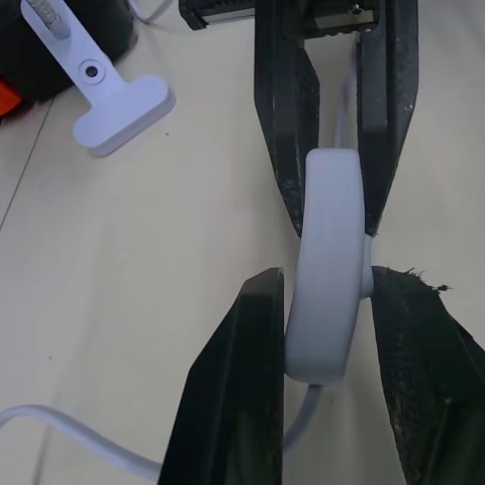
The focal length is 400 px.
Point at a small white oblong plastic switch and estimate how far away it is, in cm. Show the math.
Pixel: (330, 257)
Endpoints: (315, 383), (342, 149)
Span in the image = sqrt((342 - 315)^2 + (383 - 149)^2) = 236 px
Actual span ≈ 5.2 cm
Distance from the camera = focal length * actual span / span in the image = 400 * 5.2 / 236 = 8.8 cm
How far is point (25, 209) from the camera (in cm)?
30.3
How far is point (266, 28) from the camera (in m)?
0.109
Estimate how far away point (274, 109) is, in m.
0.108
